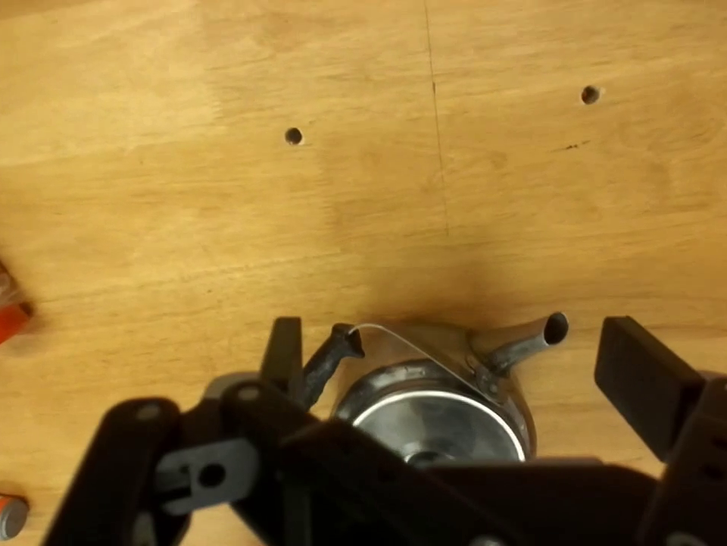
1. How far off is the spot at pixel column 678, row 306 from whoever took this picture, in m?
0.322 m
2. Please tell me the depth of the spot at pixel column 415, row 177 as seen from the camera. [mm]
313 mm
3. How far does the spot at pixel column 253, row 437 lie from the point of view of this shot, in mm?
102 mm
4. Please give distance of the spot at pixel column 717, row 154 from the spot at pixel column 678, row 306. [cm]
8.6 cm
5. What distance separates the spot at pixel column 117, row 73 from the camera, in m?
0.309 m
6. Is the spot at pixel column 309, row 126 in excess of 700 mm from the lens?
No
